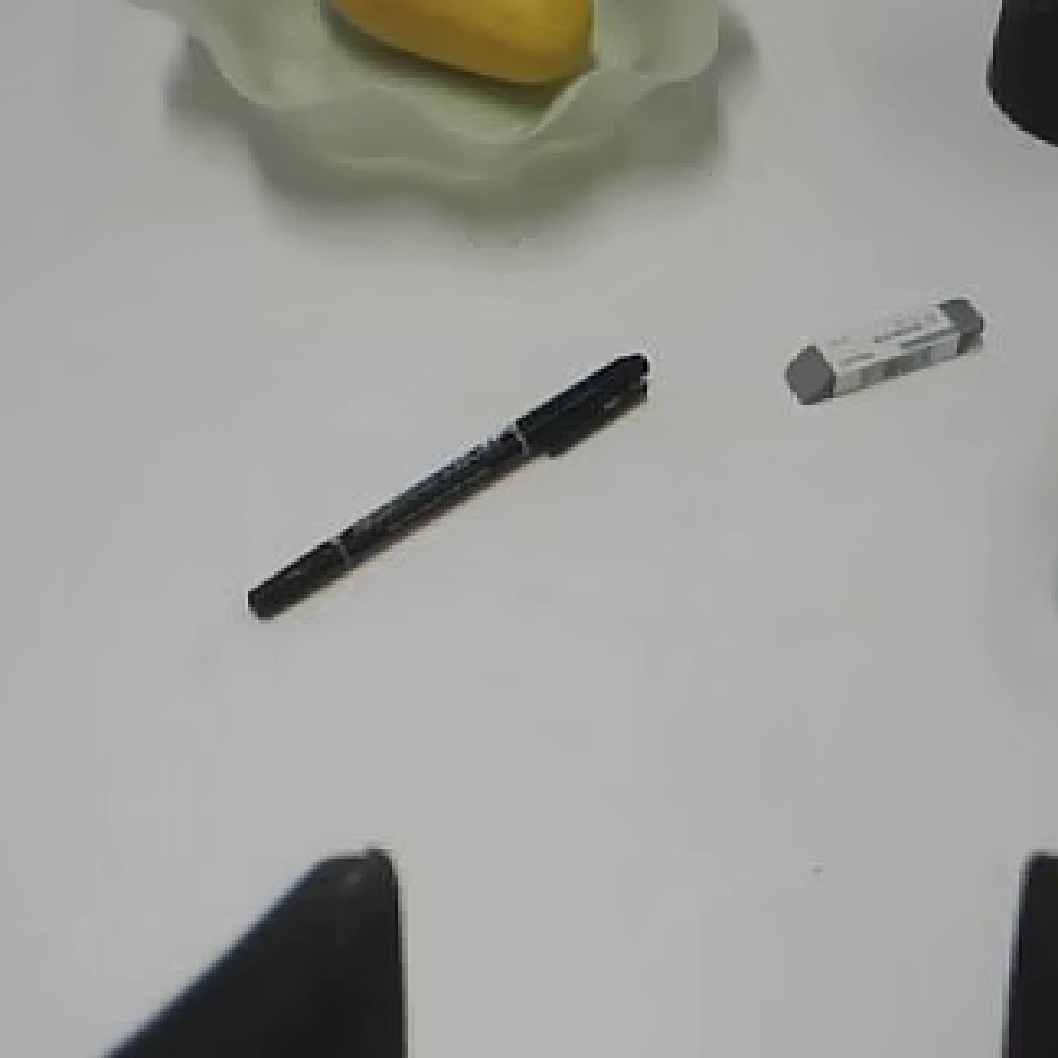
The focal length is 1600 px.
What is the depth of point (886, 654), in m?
0.441
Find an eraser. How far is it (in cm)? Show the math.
Position in the image: (938, 334)
Edge pixels: (787, 384), (982, 317)
Size in pixels = sqrt((982 - 787)**2 + (384 - 317)**2) = 206 px
Real size ~ 6.7 cm
Distance = focal length * real size / size in pixels = 1600 * 6.7 / 206 = 52.0 cm
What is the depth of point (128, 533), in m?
0.458
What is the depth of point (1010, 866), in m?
0.402
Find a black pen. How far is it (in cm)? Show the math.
Position in the image: (612, 386)
Edge pixels: (253, 612), (648, 369)
Size in pixels = sqrt((648 - 253)**2 + (612 - 369)**2) = 464 px
Real size ~ 14.0 cm
Distance = focal length * real size / size in pixels = 1600 * 14.0 / 464 = 48.3 cm
